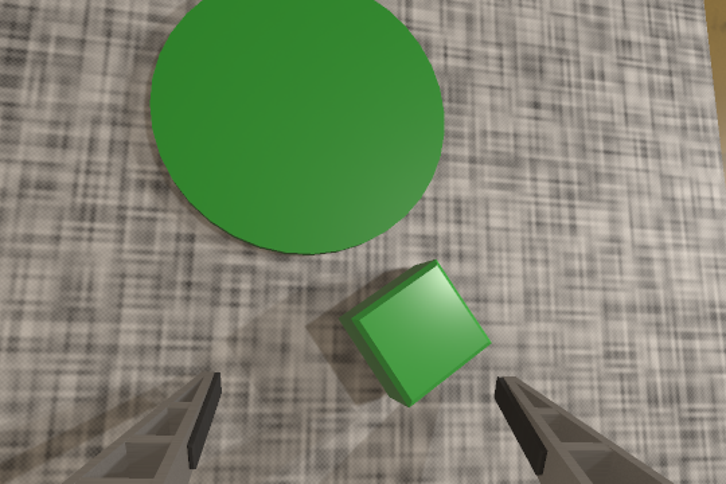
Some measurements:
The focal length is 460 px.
For alignment with the coaster at (297, 120), the direction of travel is left.
Straight-line range from the fingertips to the point at (125, 356): 3 inches.
The distance from the fingertips to the point at (321, 200) is 2 inches.
Your fingertips get to the point at (508, 18) if you move the hand 2 inches right, 4 inches up and 3 inches forward.
